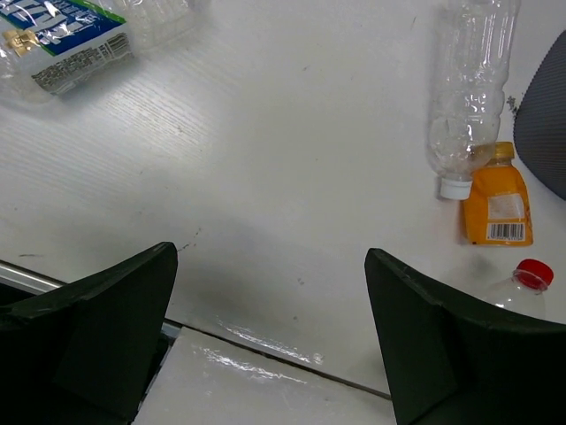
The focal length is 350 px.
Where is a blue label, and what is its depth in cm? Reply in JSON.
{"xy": [64, 24], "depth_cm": 21.2}
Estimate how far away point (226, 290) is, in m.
0.339
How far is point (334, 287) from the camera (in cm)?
37.7
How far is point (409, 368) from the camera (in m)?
0.097
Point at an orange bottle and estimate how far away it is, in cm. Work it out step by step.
Location: (496, 207)
Edges: (491, 158), (500, 244)
Size in the image = sqrt((500 - 491)^2 + (244 - 158)^2) = 86 px
Actual size ≈ 9.5 cm
Distance = focal length * actual size / size in the image = 350 * 9.5 / 86 = 38.7 cm
